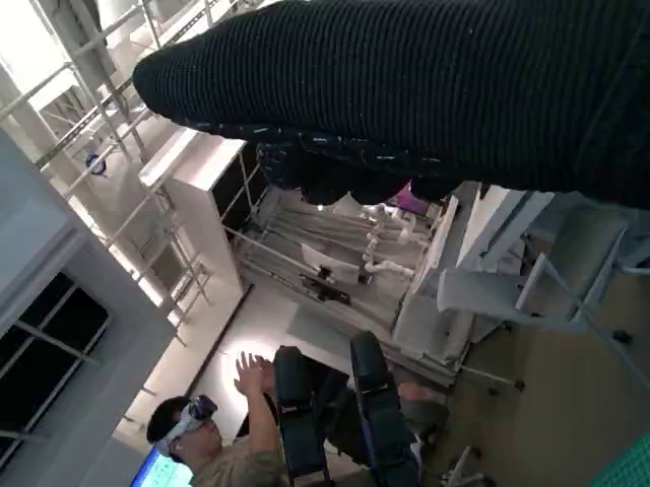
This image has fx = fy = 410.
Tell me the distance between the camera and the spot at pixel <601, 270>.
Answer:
4 feet
